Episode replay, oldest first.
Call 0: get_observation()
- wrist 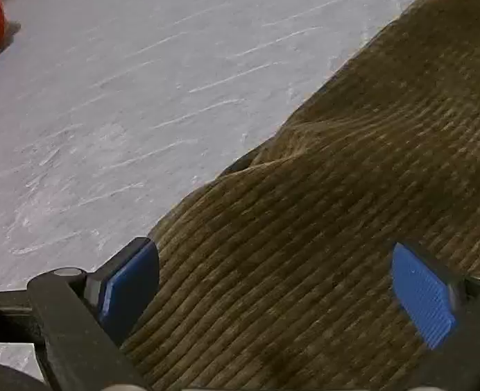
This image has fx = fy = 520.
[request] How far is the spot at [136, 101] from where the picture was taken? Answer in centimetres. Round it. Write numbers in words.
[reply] Forty-eight centimetres
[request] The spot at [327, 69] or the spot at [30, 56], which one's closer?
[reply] The spot at [327, 69]
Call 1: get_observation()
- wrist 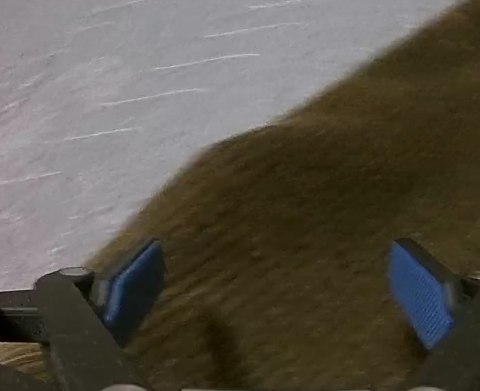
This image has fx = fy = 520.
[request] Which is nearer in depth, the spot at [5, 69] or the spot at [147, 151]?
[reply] The spot at [147, 151]
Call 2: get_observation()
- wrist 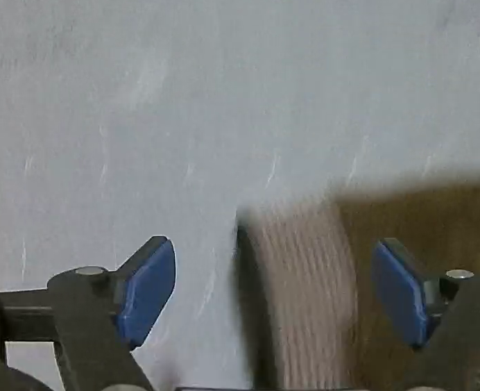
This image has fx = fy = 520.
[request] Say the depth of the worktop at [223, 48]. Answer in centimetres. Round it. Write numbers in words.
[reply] Forty-two centimetres
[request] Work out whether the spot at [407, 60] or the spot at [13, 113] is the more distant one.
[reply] The spot at [407, 60]
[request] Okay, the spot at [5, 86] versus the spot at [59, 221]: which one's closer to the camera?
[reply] The spot at [59, 221]
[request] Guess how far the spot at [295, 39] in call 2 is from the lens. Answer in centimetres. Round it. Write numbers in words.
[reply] Forty-four centimetres
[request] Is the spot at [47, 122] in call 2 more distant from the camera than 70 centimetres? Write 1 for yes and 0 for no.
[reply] 0
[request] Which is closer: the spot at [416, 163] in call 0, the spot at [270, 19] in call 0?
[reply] The spot at [416, 163] in call 0
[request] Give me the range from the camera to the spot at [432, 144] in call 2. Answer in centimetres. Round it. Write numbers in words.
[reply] Thirty-seven centimetres
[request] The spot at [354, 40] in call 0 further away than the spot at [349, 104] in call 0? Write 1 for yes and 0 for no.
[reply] 1
